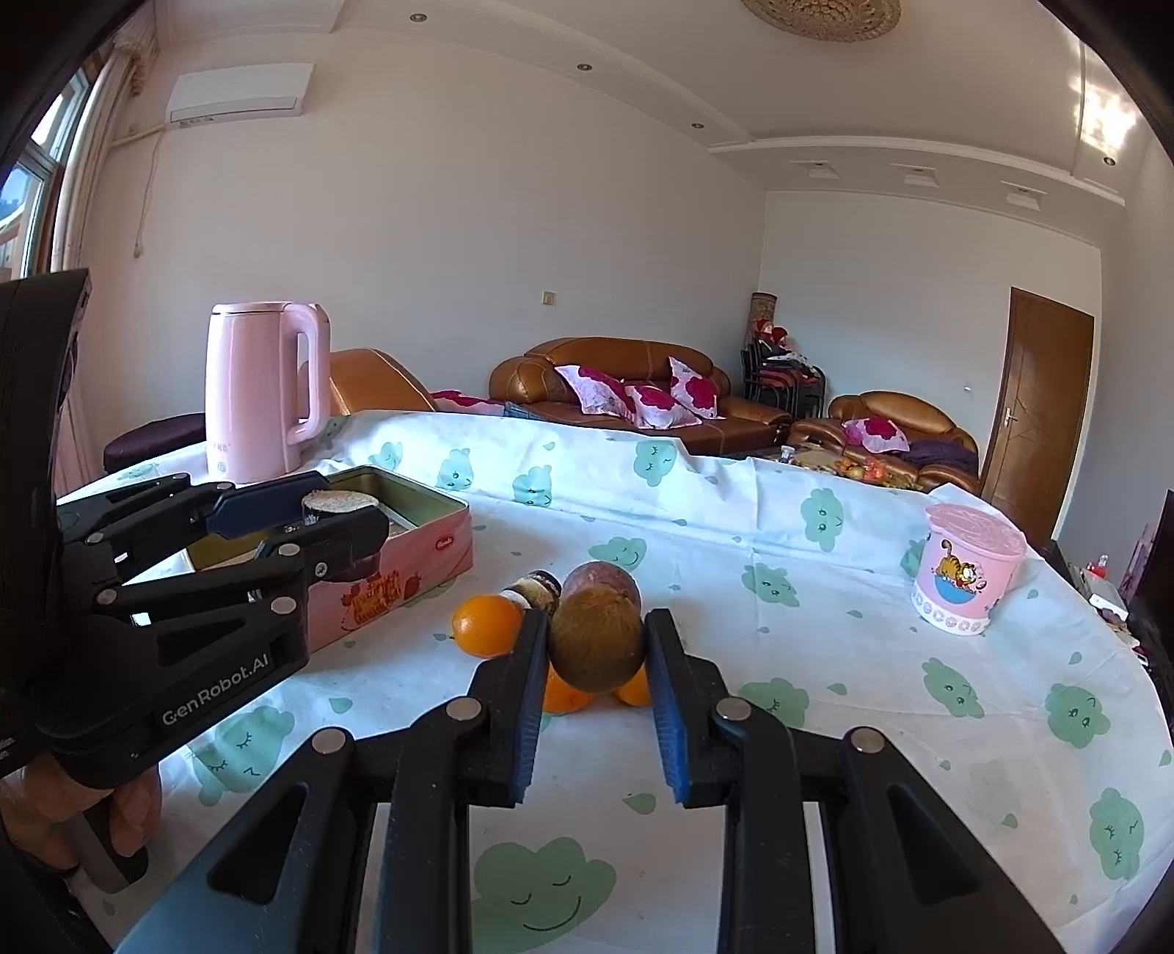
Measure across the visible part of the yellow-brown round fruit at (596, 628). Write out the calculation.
Real size ≈ 2.8 cm
Opposite edges: (596, 585), (596, 693)
Size in the image = 693 − 585 = 108 px
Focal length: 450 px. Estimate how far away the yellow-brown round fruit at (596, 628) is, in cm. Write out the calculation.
Depth = focal length × real size ÷ size in the image = 450 × 2.8 ÷ 108 = 11.7 cm
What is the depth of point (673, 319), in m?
3.406
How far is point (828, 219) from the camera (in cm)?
328.2
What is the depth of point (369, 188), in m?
1.703
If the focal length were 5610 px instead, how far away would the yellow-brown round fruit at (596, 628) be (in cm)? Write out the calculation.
Depth = focal length × real size ÷ size in the image = 5610 × 2.8 ÷ 108 = 145.4 cm
